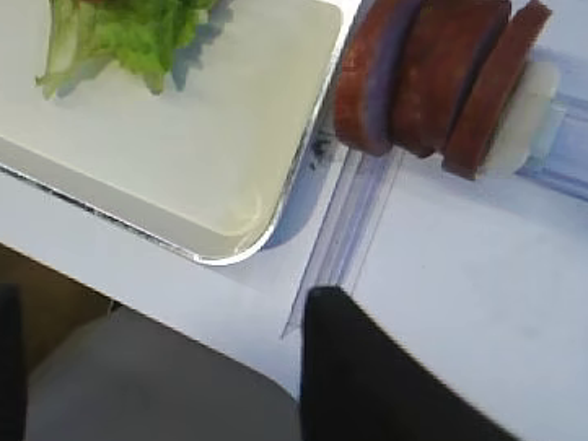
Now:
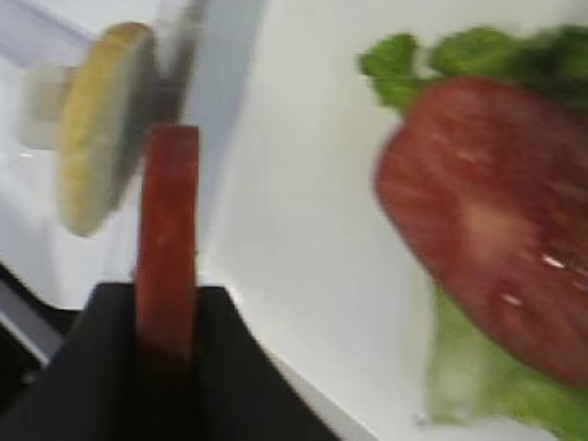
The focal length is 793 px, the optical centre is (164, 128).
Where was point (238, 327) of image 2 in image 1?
on the gripper
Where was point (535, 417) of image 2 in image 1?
[103, 48]
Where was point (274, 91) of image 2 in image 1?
out of view
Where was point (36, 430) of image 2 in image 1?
on the gripper
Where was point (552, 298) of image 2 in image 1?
out of view
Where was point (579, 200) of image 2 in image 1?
out of view
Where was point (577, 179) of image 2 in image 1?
out of view
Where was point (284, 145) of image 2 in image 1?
out of view
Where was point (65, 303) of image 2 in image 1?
out of view
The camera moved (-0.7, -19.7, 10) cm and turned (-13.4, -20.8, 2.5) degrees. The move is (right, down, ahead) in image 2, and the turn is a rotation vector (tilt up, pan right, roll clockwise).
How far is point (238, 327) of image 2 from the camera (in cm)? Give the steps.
Match in image 1: it moves with the camera, so can't triangulate
Estimated depth ≈ 10.1 cm
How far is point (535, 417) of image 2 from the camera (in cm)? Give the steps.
Match in image 1: (103, 48)
Lens distortion: small
Corrected for the turn = (103, 48) rotated by (13.4, 20.8, -2.5) degrees = (395, -161)
Parallax in y = -161 - 417 = -578 px
Pixels from centre = -161 - 128 = -289 px
Depth = (focal length × move down - pixels from centre × move ahead) / parallax = (793 × (-19.7) - (-289) × 10) / (-578) = (-15622.1 - (-2890)) / (-578) = -12732.1 / (-578) = 22.0 cm
